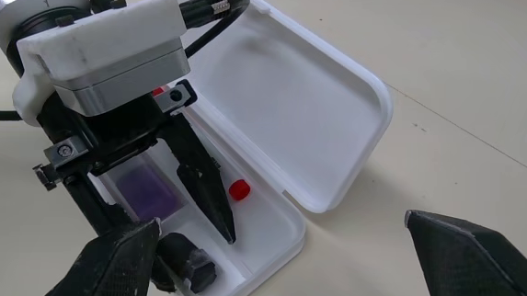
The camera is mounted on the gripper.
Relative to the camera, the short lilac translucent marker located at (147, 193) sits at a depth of 24.1 centimetres.
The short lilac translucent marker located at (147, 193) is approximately 2.8 centimetres in width.
